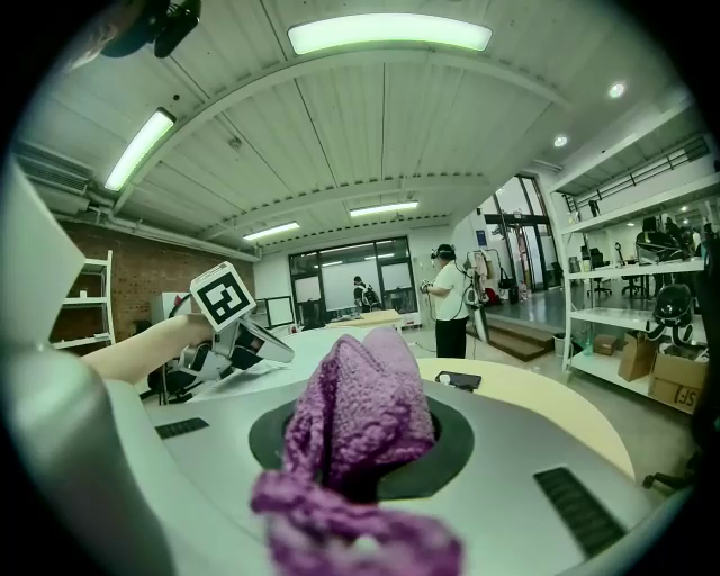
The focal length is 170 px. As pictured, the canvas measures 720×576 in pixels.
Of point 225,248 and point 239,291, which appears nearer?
point 239,291

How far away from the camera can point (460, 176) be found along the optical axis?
2.419 meters

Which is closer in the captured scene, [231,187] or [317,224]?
[231,187]

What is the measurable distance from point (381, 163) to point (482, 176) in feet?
6.330

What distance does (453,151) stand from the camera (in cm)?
183.8

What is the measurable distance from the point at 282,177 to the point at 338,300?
11.117 feet

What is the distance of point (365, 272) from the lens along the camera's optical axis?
474.3 cm

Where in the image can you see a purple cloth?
[360, 411]

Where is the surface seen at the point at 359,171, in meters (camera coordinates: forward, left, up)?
(2.232, 0.077, 1.747)

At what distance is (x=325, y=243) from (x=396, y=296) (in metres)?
2.519

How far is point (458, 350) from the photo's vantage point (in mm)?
1757

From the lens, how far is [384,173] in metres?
2.330

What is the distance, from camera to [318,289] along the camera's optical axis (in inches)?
186.64

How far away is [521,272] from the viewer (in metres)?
4.175

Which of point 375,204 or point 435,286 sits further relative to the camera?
point 375,204

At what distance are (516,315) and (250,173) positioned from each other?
5090mm

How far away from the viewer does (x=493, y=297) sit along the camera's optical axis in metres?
3.812

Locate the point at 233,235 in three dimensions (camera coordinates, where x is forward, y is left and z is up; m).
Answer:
(3.332, 3.101, 1.257)
